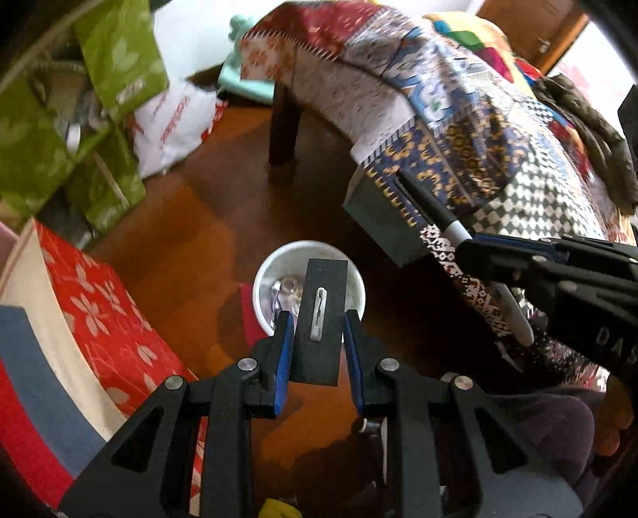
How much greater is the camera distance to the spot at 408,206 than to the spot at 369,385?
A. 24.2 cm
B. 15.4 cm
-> A.
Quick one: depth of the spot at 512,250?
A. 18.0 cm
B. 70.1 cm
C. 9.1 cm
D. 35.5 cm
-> C.
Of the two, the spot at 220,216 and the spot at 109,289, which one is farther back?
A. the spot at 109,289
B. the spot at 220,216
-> B.
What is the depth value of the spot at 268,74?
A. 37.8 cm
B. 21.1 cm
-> A.
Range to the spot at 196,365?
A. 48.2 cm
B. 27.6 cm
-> A.
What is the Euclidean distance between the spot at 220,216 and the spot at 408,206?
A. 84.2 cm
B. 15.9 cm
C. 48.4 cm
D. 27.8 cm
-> C.
